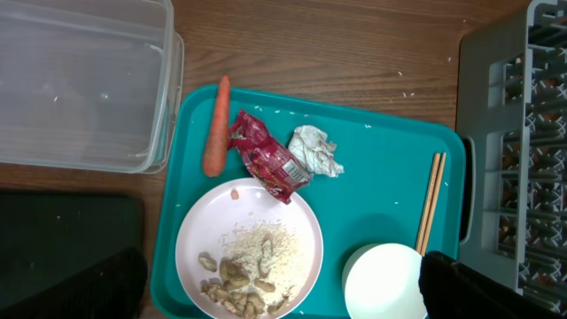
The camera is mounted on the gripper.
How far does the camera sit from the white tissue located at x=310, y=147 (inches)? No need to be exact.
14
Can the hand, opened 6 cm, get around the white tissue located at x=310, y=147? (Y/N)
Y.
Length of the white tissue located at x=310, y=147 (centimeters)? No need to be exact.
8
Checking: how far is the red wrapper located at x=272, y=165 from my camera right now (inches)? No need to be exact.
15
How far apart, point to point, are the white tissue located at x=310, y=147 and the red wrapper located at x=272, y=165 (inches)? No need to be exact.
2
